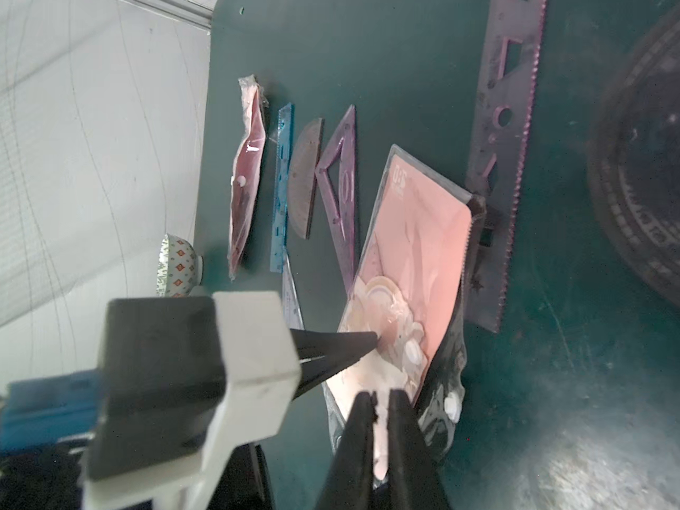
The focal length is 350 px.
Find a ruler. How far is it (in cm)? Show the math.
Location: (505, 93)
Edge pixels: (472, 128), (528, 136)
Size in pixels = √((528 - 472)² + (136 - 128)²) = 57 px
Actual size ≈ 2.8 cm
Depth = focal length · actual size / size in pixels = 350 · 2.8 / 57 = 17.2 cm
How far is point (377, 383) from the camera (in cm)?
20.2
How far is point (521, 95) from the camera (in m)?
0.159
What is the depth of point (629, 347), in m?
0.118
